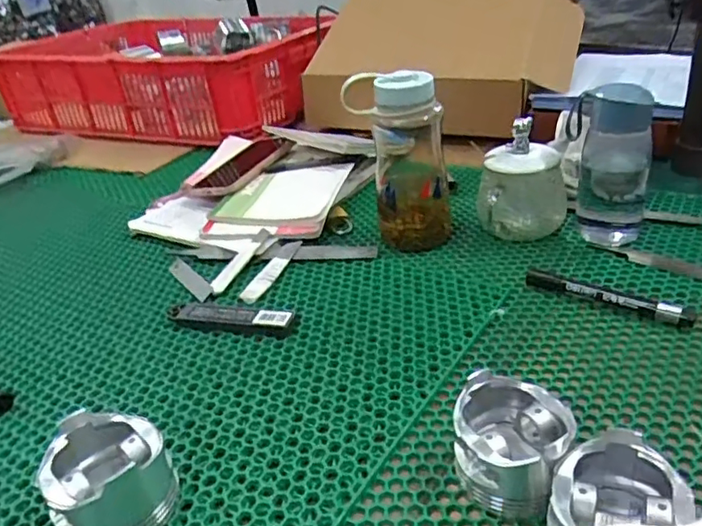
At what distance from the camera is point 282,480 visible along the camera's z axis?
15.63 inches

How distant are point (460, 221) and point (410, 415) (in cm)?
30.6

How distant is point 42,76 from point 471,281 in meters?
0.906

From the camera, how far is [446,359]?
483 millimetres

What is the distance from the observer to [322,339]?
1.716 feet

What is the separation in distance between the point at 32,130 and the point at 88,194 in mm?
387

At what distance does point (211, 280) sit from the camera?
25.40 inches

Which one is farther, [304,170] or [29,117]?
[29,117]

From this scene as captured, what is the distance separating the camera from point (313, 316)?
0.554 meters

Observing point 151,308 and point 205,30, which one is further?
point 205,30

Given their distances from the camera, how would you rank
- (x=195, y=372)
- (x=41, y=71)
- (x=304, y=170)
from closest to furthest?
(x=195, y=372) → (x=304, y=170) → (x=41, y=71)

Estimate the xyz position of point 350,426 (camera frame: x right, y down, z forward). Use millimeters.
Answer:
(0, 118, 430)

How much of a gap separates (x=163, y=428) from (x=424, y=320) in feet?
0.752

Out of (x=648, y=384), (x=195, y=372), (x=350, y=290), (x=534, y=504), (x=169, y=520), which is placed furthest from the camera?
(x=350, y=290)

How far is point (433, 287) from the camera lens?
0.571 meters

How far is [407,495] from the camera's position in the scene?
37.7cm

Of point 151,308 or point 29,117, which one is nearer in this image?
point 151,308

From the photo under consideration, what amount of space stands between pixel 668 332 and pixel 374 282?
10.44 inches

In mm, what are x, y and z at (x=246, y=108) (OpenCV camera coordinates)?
(-161, -240, 937)

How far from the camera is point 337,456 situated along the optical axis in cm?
40.9

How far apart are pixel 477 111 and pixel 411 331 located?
472 millimetres

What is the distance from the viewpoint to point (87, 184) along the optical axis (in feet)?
3.001

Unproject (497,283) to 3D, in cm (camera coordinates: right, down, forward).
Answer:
(14.2, 2.0, 57.1)
